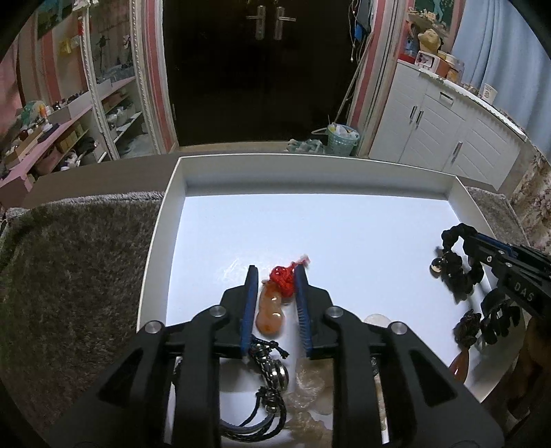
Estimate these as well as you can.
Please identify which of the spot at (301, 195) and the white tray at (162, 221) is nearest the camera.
The white tray at (162, 221)
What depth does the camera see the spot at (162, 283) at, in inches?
About 4.7 inches
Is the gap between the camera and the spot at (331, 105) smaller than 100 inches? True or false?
True
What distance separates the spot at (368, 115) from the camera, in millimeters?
About 1366 millimeters
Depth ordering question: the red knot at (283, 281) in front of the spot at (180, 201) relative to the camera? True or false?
True
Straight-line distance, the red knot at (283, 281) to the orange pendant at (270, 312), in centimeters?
About 2.1 centimeters
